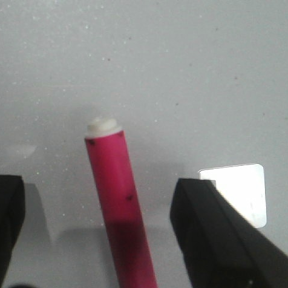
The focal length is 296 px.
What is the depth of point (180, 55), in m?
0.12
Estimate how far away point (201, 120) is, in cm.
12.7
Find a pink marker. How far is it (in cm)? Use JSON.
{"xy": [117, 202], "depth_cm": 11.6}
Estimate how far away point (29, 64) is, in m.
0.12
